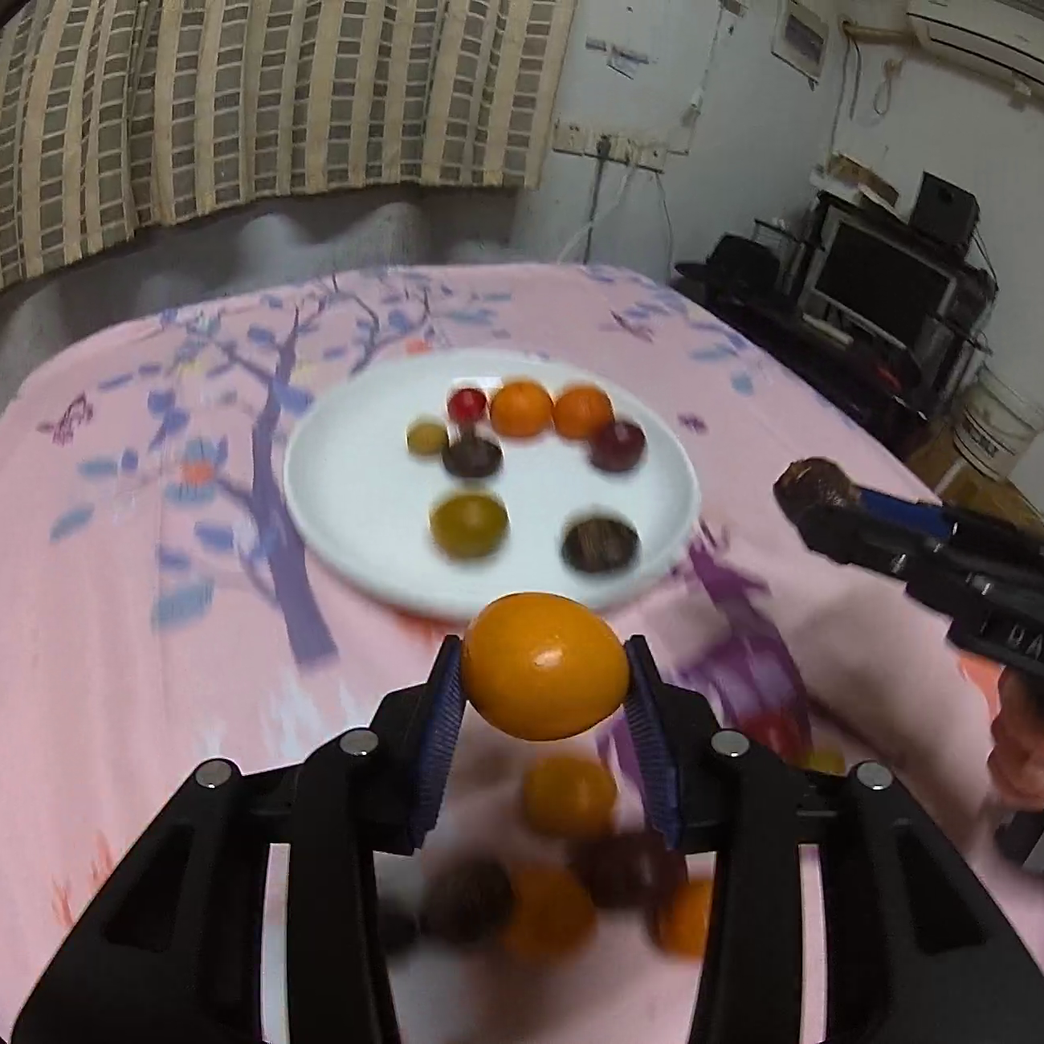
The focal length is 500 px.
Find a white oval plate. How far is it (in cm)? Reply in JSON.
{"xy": [359, 498], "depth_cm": 28.4}
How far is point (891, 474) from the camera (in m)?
0.413
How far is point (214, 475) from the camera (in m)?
0.281
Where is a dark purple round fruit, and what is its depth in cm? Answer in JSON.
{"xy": [618, 443], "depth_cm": 31.9}
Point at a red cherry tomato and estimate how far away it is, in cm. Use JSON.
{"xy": [466, 407], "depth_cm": 33.7}
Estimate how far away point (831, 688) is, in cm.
24.2
